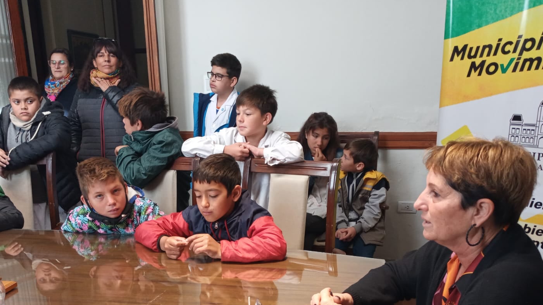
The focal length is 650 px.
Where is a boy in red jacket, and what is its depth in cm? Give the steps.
Location: (217, 220)
Edges: (141, 224), (275, 224)
Apparent size = 275 − 141 = 134 px
Physical size ≈ 42.2 cm
Distance from the camera = focal length × physical size / apparent size = 650 × 42.2 / 134 = 204.7 cm
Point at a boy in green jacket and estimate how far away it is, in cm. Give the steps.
Location: (150, 142)
Edges: (135, 88), (177, 211)
Apparent size = √((177 − 135)² + (211 − 88)²) = 130 px
Physical size ≈ 55.3 cm
Distance from the camera = focal length × physical size / apparent size = 650 × 55.3 / 130 = 276.5 cm
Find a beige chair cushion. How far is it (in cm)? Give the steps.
Location: (289, 206)
Edges: (285, 175), (294, 248)
Apparent size = √((294 − 285)² + (248 − 175)²) = 74 px
Physical size ≈ 26.7 cm
Distance from the camera = focal length × physical size / apparent size = 650 × 26.7 / 74 = 234.5 cm
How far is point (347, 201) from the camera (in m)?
3.31
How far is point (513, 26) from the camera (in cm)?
242.5
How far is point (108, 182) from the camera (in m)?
2.23
